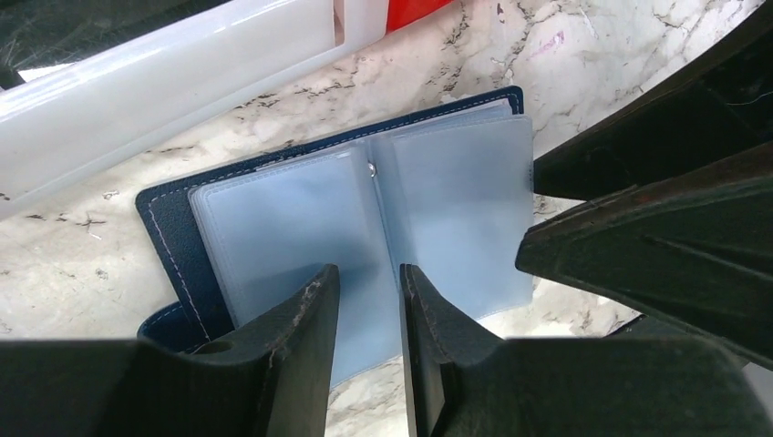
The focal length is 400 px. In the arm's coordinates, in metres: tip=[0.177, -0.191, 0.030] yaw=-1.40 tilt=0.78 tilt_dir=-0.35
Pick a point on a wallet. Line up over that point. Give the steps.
Wallet: at (404, 191)
Going straight down, the gripper lands at: (360, 264)
Error right in the image ≈ 0.018 m
Error up in the image ≈ 0.028 m
Image right, in the arm's axes = (cos(yaw), sin(yaw)) = (cos(-1.40), sin(-1.40)) = (0.170, -0.985)
Image up, in the arm's axes = (-sin(yaw), cos(yaw)) = (0.985, 0.170)
Move = error right × image right + error up × image up = 0.018 × (0.170, -0.985) + 0.028 × (0.985, 0.170) = (0.031, -0.013) m
New position = tip + move = (0.177, -0.191) + (0.031, -0.013) = (0.208, -0.204) m
Length of the move = √(0.031² + (-0.013)²) = 0.034 m
Lined up before the move (within 0.02 m)? 0.034 ≥ 0.02, so no
